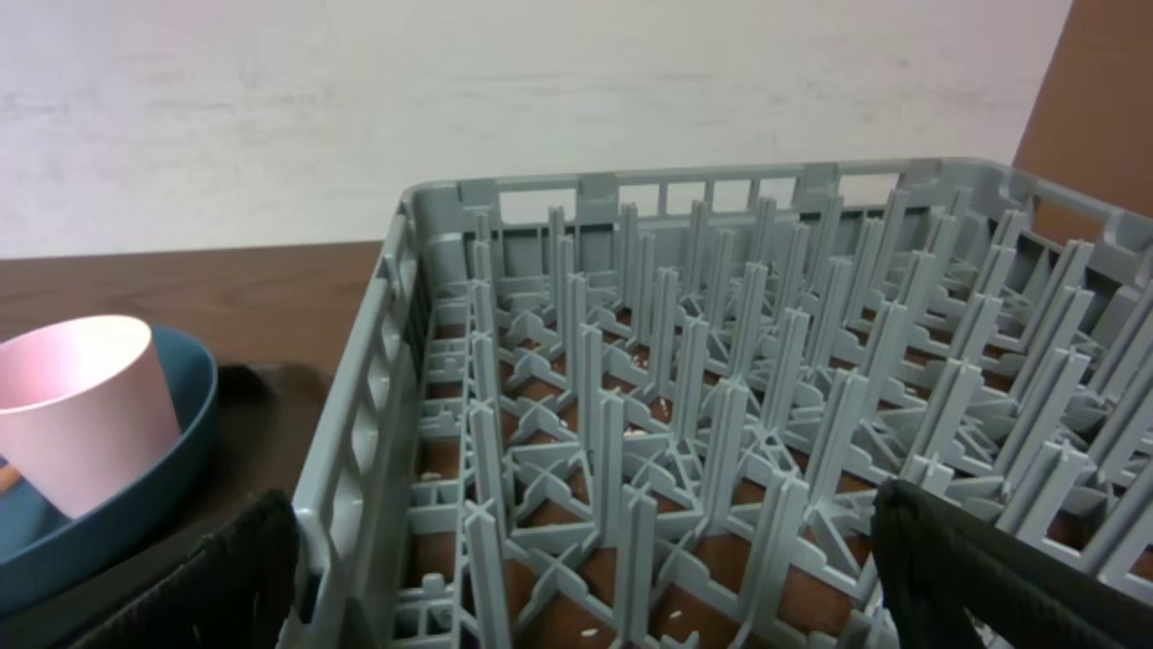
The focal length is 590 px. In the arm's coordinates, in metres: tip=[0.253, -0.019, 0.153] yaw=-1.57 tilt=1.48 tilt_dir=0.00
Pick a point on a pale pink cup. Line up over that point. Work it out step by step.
Pale pink cup: pixel (90, 429)
Spot straight below the gripper: below the image
Offset right in the image ≈ -0.217 m
Offset up in the image ≈ 0.132 m
Image right, in the arm's axes = (cos(yaw), sin(yaw)) = (cos(-1.57), sin(-1.57)) = (0.001, -1.000)
Image up, in the arm's axes = (-sin(yaw), cos(yaw)) = (1.000, 0.001)
Move = offset right × image right + offset up × image up = -0.217 × (0.001, -1.000) + 0.132 × (1.000, 0.001) = (0.132, 0.217) m
New position = tip + move = (0.253, -0.019) + (0.132, 0.217) = (0.385, 0.198) m
Distance to move = √(0.132² + 0.217²) = 0.254 m
Lined up before the move (within 0.02 m)? 0.254 ≥ 0.02, so no
